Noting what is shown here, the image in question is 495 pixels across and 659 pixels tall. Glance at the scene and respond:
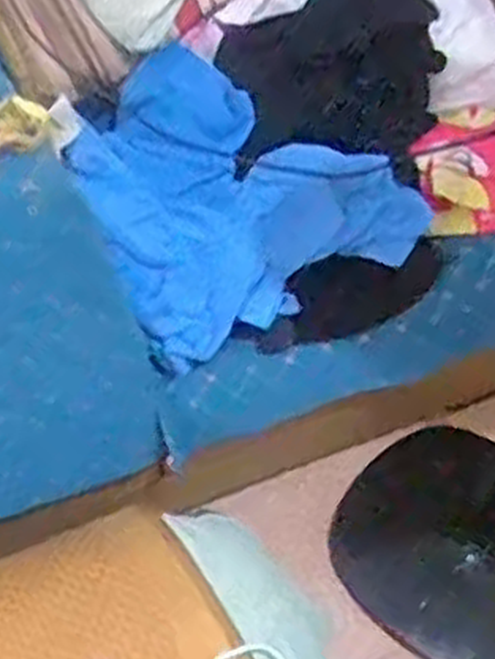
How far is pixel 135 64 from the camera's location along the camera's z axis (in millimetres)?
1186

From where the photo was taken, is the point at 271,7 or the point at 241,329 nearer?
the point at 241,329

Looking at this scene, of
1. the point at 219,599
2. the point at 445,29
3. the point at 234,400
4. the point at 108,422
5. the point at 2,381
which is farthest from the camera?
the point at 445,29

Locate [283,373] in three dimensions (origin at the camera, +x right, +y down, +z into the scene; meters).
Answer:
(0.042, 0.054, 1.113)

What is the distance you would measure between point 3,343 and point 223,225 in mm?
345

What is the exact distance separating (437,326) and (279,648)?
1.829ft

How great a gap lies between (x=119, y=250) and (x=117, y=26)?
323mm

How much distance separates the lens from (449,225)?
1.185 m

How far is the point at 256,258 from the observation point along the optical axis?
1092 millimetres

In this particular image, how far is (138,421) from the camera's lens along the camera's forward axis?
1014mm

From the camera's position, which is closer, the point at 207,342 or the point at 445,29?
the point at 207,342

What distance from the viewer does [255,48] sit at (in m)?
1.199

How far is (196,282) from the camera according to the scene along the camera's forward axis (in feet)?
3.476

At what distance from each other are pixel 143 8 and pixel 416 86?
0.368 meters

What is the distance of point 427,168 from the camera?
3.824ft

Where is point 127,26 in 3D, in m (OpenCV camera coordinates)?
(-0.149, -0.371, 1.166)

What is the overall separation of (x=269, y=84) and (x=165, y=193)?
0.230m

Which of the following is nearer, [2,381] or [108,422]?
[2,381]

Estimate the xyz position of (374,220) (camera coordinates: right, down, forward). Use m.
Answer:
(0.147, -0.126, 1.121)

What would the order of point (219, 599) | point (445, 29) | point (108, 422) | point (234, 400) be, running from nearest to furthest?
point (219, 599), point (108, 422), point (234, 400), point (445, 29)

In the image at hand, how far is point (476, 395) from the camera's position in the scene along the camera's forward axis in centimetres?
145.5

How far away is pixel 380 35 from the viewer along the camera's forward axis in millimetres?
1232

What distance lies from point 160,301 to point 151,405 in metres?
0.116
